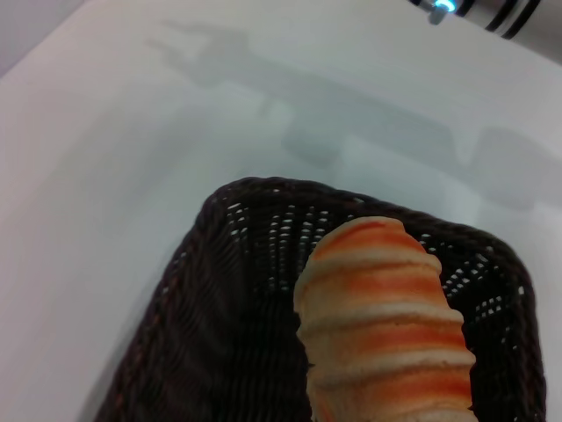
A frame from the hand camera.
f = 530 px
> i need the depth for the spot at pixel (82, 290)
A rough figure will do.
419 millimetres from the camera.
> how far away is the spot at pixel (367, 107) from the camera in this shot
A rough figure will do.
559 millimetres, roughly.
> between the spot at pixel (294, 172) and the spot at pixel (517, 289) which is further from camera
Farther: the spot at pixel (294, 172)
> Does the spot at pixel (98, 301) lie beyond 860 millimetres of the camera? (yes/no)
no
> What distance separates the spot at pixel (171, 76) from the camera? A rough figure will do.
I'd say 557 millimetres.
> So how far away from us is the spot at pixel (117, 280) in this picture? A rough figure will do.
Looks like 427 millimetres.
